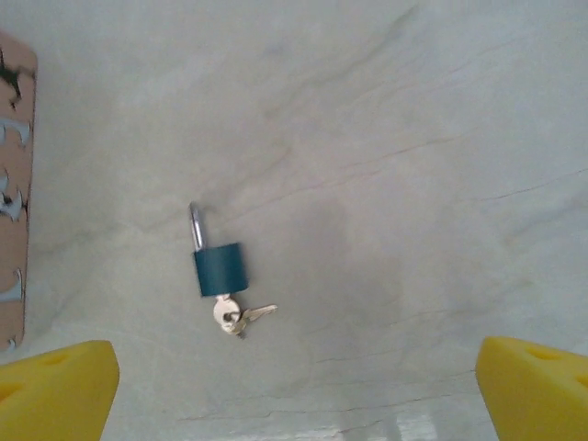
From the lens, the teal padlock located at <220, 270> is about 178 mm away.
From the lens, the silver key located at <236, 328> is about 191 mm away.
